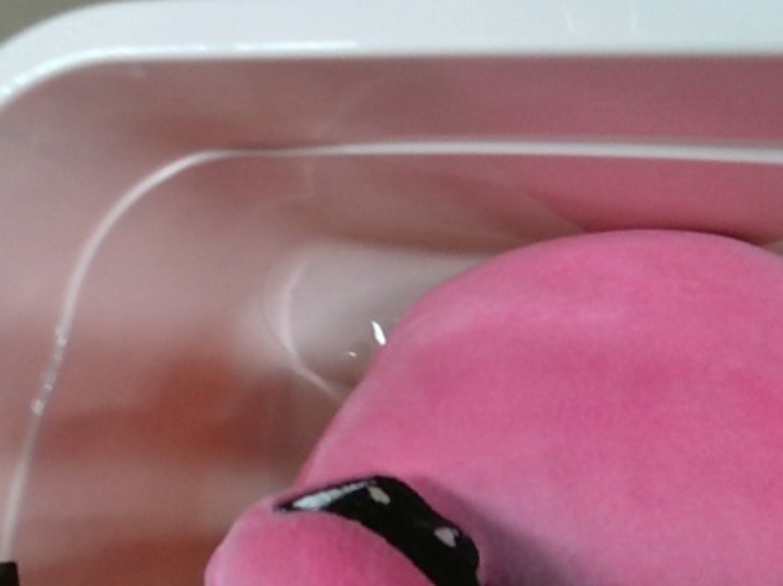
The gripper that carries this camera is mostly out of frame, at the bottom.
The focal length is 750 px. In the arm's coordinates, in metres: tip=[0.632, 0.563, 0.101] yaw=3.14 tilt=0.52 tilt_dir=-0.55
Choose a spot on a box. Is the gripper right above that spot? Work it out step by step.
Box: pixel (159, 231)
Spot straight below the gripper: (380, 516)
Gap right in the image: about -0.029 m
Gap up in the image: about 0.082 m
Image right, in the arm's axes = (cos(yaw), sin(yaw)) = (cos(3.14), sin(3.14)) = (-1.000, 0.002)
Image up, in the arm's axes = (-sin(yaw), cos(yaw)) = (-0.002, -1.000)
Move = gap right * image right + gap up * image up = -0.029 * (-1.000, 0.002) + 0.082 * (-0.002, -1.000) = (0.029, -0.082) m
Goal = tip + move = (0.632, 0.563) + (0.029, -0.082) = (0.661, 0.481) m
Distance to move = sqrt(0.029^2 + (-0.082)^2) = 0.087 m
Lined up (within 0.02 m)? 0.087 >= 0.02, so no
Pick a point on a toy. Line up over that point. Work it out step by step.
Toy: pixel (654, 418)
Spot straight below the gripper: (380, 516)
Gap right in the image: about 0.084 m
Gap up in the image: about 0.032 m
Image right, in the arm's axes = (cos(yaw), sin(yaw)) = (cos(3.14), sin(3.14)) = (-1.000, 0.002)
Image up, in the arm's axes = (-sin(yaw), cos(yaw)) = (-0.002, -1.000)
Move = gap right * image right + gap up * image up = 0.084 * (-1.000, 0.002) + 0.032 * (-0.002, -1.000) = (-0.084, -0.032) m
Goal = tip + move = (0.632, 0.563) + (-0.084, -0.032) = (0.548, 0.531) m
Distance to move = sqrt((-0.084)^2 + (-0.032)^2) = 0.090 m
Lined up before the move (within 0.02 m)? 0.090 >= 0.02, so no
